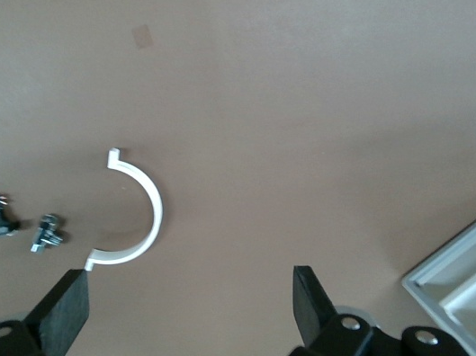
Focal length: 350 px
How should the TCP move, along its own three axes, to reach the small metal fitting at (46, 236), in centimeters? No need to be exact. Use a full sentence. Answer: It's 24 cm left, 11 cm down and 35 cm forward in the gripper's frame.
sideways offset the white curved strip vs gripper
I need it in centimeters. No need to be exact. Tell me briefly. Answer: Around 16 cm left.
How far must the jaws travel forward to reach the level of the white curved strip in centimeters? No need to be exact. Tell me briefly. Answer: 36 cm from the fingertips.
